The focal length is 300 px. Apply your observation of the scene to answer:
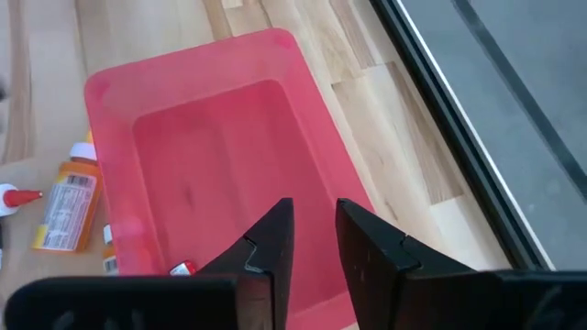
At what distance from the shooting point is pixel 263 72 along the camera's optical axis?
0.327 meters

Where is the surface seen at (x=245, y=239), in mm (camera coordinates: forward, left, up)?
(73, 11, -18)

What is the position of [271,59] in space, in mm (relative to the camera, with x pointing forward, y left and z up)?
(310, 22, 109)

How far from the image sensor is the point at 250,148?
307 millimetres

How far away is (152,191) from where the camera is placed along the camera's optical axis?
0.936 ft

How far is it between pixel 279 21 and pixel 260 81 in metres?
0.089

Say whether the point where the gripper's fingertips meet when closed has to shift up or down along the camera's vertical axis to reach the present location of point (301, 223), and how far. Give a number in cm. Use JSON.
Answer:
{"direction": "down", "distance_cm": 3.8}

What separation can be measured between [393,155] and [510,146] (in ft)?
4.156

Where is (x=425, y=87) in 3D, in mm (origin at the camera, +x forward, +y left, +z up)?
(338, -151, 87)

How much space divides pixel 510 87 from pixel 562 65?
0.340m

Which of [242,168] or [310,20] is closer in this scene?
[242,168]

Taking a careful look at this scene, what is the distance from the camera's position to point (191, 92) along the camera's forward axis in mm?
311

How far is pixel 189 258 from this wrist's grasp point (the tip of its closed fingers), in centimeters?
20.1

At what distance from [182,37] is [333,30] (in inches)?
7.09

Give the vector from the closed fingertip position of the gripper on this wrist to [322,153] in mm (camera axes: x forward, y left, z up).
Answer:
(201, -21, 29)

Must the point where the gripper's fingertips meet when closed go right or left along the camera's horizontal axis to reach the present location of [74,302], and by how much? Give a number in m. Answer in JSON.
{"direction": "left", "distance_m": 0.036}

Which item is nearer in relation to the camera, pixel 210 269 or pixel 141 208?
pixel 210 269

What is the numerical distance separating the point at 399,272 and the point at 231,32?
35.5 centimetres

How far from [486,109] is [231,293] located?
5.208 ft

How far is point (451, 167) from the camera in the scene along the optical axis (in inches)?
12.53

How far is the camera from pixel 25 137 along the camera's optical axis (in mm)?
293

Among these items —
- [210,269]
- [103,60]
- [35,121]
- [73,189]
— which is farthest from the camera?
[103,60]

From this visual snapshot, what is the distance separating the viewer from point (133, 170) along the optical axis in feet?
0.946

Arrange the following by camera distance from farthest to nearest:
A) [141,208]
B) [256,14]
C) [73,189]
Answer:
[256,14] > [141,208] > [73,189]

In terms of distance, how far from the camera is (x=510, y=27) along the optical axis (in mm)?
1517

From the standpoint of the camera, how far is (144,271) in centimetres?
24.2
